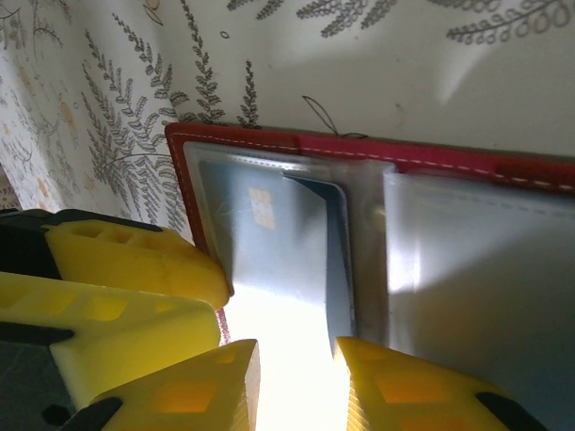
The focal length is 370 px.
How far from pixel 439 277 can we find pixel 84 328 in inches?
3.09

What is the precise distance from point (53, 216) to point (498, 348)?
0.143m

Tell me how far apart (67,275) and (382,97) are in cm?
11.9

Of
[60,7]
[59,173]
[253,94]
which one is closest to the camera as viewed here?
[253,94]

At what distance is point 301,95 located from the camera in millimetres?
84

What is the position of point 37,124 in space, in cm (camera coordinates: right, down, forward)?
(-17.6, -6.4, 25.8)

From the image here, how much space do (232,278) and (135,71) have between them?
0.269ft

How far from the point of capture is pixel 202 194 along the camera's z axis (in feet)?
0.394

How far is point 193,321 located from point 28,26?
0.621 feet

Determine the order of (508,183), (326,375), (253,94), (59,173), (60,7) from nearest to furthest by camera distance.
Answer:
(508,183) < (253,94) < (326,375) < (60,7) < (59,173)

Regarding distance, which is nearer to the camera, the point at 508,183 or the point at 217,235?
the point at 508,183

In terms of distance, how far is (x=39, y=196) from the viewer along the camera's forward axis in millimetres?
361

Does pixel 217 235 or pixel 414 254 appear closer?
pixel 414 254

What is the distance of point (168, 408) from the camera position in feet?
0.202

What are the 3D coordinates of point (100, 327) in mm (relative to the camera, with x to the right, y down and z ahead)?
(-44, 26, 87)

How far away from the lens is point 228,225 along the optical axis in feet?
0.381

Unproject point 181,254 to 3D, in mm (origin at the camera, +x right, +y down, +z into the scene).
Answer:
(-38, 14, 131)

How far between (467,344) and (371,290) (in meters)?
0.022

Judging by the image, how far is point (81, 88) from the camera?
0.174 m

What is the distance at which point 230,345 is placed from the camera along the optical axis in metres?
0.085

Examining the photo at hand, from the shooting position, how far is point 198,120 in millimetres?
117

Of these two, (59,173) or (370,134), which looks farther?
(59,173)

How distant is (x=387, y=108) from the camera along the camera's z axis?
0.071m
